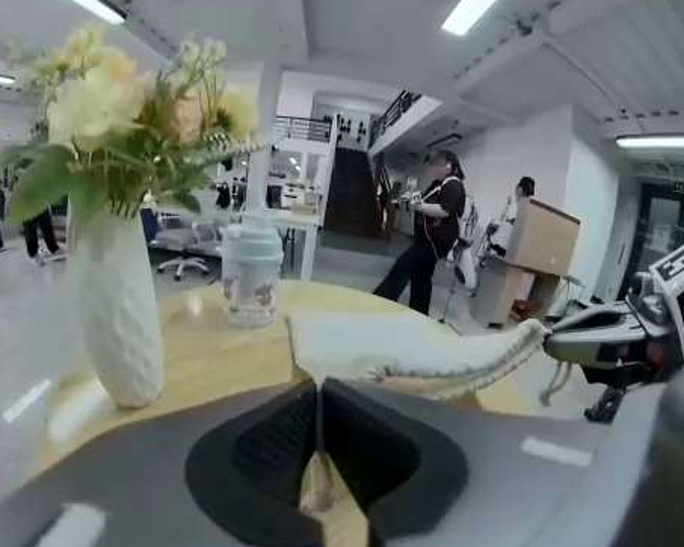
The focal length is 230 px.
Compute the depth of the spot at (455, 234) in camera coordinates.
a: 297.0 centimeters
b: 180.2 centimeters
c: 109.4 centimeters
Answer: b: 180.2 centimeters
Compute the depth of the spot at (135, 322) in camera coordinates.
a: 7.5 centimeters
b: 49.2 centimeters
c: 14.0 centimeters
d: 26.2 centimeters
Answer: c: 14.0 centimeters
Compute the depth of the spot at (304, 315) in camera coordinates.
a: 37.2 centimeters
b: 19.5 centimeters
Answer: a: 37.2 centimeters
